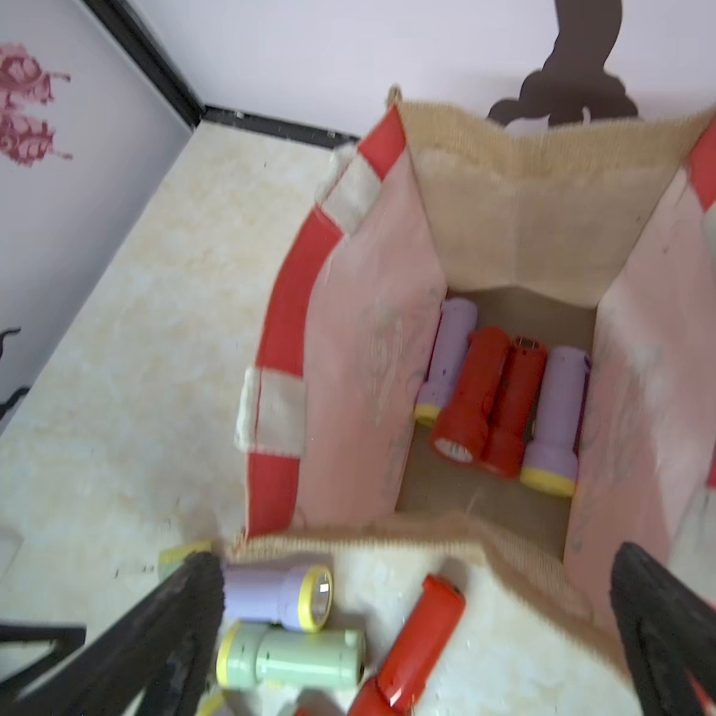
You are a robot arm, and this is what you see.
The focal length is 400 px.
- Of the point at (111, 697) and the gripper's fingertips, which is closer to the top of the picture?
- the gripper's fingertips
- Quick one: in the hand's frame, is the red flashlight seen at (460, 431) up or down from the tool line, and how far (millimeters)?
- down: 119 mm
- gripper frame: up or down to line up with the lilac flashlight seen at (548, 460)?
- down
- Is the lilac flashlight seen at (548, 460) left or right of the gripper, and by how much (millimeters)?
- right: 109 mm
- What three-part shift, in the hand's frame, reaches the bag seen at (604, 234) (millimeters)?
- right: 129 mm / up: 27 mm / forward: 221 mm
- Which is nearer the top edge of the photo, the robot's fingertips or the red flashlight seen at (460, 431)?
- the red flashlight seen at (460, 431)
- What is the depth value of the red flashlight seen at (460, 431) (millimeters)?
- 330 mm
